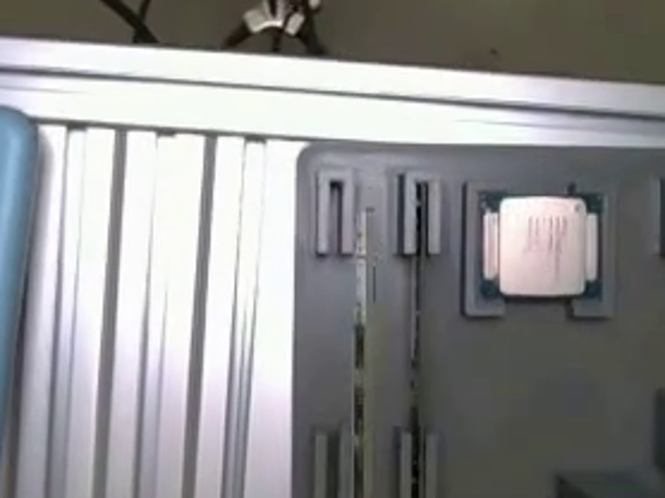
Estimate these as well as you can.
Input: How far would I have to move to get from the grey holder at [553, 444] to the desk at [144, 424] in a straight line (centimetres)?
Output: Roughly 18.3 cm
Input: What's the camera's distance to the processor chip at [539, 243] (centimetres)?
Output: Roughly 40.9 cm
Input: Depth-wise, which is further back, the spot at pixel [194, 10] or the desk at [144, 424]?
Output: The spot at pixel [194, 10]
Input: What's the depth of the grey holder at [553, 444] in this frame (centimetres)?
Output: Roughly 41.8 cm
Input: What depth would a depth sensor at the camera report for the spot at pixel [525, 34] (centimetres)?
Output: Roughly 129.0 cm
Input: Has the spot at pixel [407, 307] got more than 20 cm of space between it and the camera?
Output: Yes
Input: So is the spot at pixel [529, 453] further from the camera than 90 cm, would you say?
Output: No
